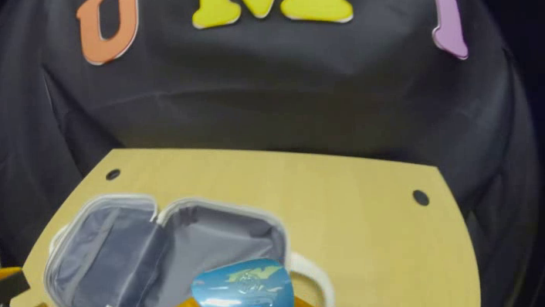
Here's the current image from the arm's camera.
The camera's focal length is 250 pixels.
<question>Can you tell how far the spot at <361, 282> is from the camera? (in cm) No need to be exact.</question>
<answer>35 centimetres</answer>
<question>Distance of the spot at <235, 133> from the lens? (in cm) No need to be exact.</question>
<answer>71 centimetres</answer>
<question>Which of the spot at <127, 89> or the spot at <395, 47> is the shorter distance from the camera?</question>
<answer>the spot at <395, 47></answer>
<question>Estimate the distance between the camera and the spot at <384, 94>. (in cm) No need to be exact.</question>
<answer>59 centimetres</answer>
